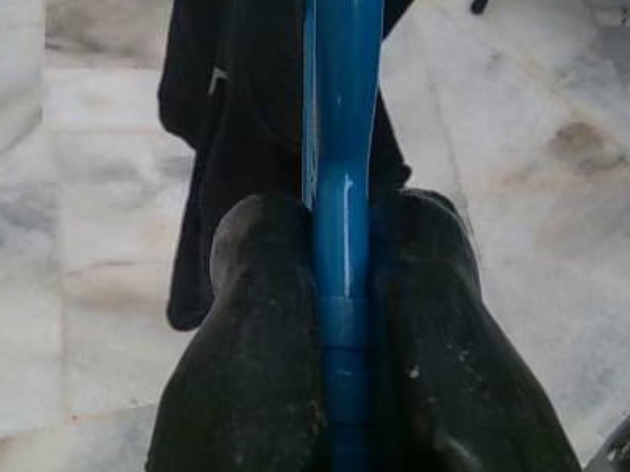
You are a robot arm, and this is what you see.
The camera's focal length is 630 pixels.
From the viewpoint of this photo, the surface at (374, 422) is 0.07 meters away.
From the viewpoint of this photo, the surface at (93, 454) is 0.75 meters away.
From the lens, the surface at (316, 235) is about 0.08 meters away.
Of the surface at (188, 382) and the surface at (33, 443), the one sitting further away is the surface at (33, 443).
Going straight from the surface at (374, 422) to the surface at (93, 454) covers 0.77 meters.
